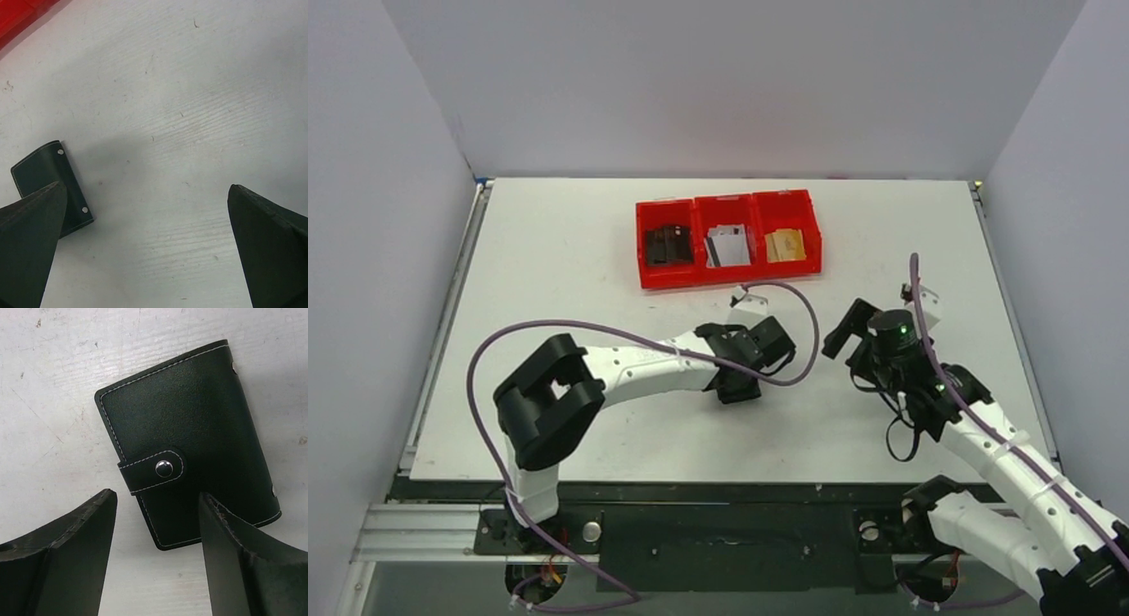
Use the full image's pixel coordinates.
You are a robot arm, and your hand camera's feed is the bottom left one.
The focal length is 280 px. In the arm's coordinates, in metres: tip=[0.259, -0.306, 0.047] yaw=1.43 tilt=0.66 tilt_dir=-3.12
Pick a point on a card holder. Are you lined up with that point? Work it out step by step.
Card holder: at (187, 436)
Going straight down, the gripper lands at: (158, 490)
Gap right in the image ≈ 0.016 m
Gap up in the image ≈ 0.032 m
Image right, in the arm's axes = (cos(yaw), sin(yaw)) = (cos(1.43), sin(1.43)) = (0.140, 0.990)
Image up, in the arm's axes = (-sin(yaw), cos(yaw)) = (-0.990, 0.140)
Move = gap right × image right + gap up × image up = 0.016 × (0.140, 0.990) + 0.032 × (-0.990, 0.140) = (-0.029, 0.020) m
New position = tip + move = (0.259, -0.306) + (-0.029, 0.020) = (0.230, -0.286) m
Length of the move = √((-0.029)² + 0.020²) = 0.035 m
Lined up (within 0.02 m)? 0.035 ≥ 0.02, so no
